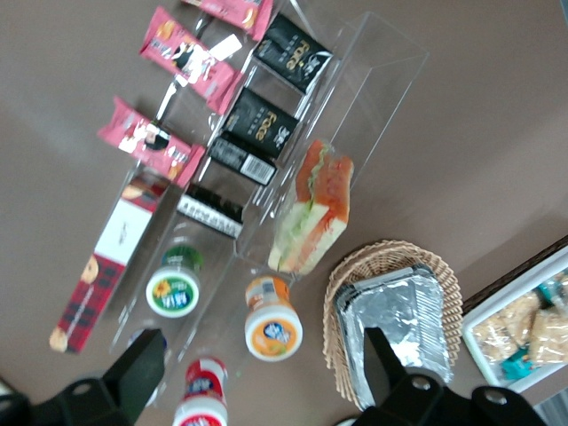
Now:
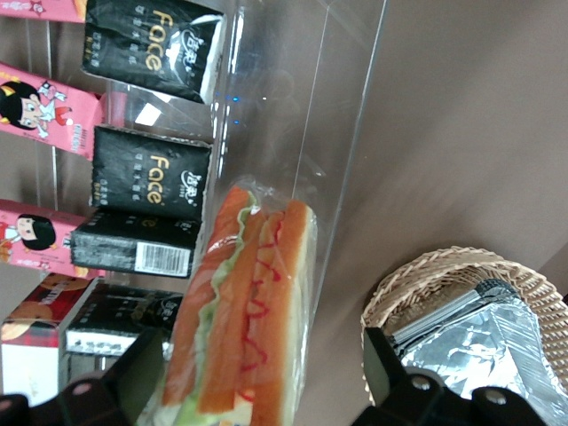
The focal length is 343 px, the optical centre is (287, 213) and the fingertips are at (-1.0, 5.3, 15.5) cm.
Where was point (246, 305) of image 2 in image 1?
[326, 185]
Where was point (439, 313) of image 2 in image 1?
[384, 277]
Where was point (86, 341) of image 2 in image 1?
[191, 206]
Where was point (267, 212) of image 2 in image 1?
[333, 156]
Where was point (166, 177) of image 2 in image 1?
[271, 126]
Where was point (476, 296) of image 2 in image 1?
[408, 269]
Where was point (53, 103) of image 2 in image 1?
[207, 65]
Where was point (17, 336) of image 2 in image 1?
[132, 197]
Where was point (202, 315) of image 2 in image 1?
[308, 181]
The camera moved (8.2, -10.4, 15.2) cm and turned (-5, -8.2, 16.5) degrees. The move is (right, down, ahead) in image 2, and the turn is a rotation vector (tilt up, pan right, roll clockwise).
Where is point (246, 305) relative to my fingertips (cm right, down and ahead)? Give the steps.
Same point in image 1: (326, 185)
Lens distortion: small
Without the rotation = (326, 185) rotated by (5, 8.2, -16.5) degrees = (363, 136)
Parallax in y = 136 - 305 = -169 px
Pixels from centre = 136 - 213 = -77 px
Depth = (focal length * move down - pixels from centre * move ahead) / parallax = (343 * (-10.4) - (-77) * 15.2) / (-169) = (-3567.2 - (-1170.4)) / (-169) = -2396.8 / (-169) = 14.2 cm
Right of the camera = (x - centre x) * depth / focal length = (246 - 287) * 14.2 / 343 = -1.7 cm
Down from the camera = (y - centre y) * depth / focal length = (305 - 213) * 14.2 / 343 = 3.8 cm
From the fingertips = (right, down, depth) - fingertips = (-1.7, 3.8, 14.2) - (-1.0, 5.3, 15.5) = (-0.7, -1.5, -1.3) cm
Would the fingertips close on that exact spot? maybe
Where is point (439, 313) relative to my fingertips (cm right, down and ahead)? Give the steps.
Same point in image 1: (384, 277)
Lens distortion: small
Without the rotation = (384, 277) rotated by (5, 8.2, -16.5) degrees = (449, 211)
Parallax in y = 211 - 313 = -102 px
Pixels from centre = 211 - 213 = -2 px
Depth = (focal length * move down - pixels from centre * move ahead) / parallax = (343 * (-10.4) - (-2) * 15.2) / (-102) = (-3567.2 - (-30.4)) / (-102) = -3536.8 / (-102) = 34.7 cm
Right of the camera = (x - centre x) * depth / focal length = (439 - 287) * 34.7 / 343 = 15.4 cm
Down from the camera = (y - centre y) * depth / focal length = (313 - 213) * 34.7 / 343 = 10.1 cm
From the fingertips = (right, down, depth) - fingertips = (15.4, 10.1, 34.7) - (-1.0, 5.3, 15.5) = (16.4, 4.8, 19.2) cm
Would the fingertips close on that exact spot? no
